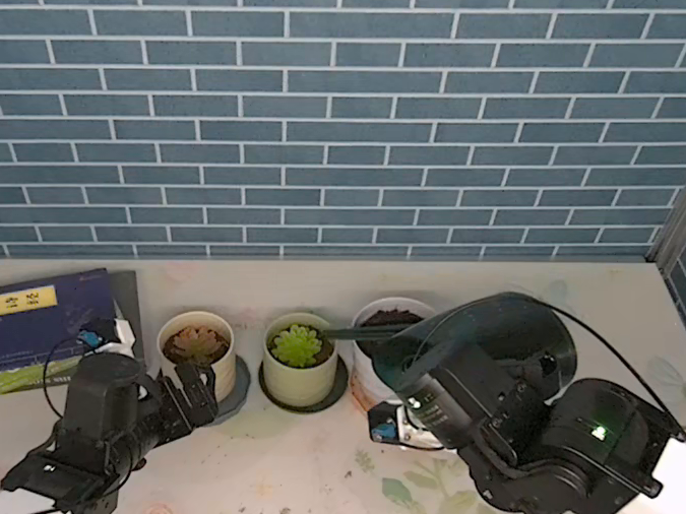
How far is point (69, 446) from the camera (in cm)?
65.7
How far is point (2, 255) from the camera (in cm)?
127.1
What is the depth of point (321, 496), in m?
0.971
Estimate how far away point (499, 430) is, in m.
0.503
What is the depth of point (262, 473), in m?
0.988
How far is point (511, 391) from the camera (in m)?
0.518
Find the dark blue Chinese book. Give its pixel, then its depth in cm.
(36, 320), 105.3 cm
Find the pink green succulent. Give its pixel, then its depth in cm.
(200, 344), 101.3 cm
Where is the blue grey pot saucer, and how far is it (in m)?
(231, 405), 1.043 m
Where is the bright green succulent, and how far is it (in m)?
(298, 344), 1.003 m
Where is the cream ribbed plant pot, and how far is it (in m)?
(225, 372), 1.005 m
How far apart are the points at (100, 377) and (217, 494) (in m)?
0.374
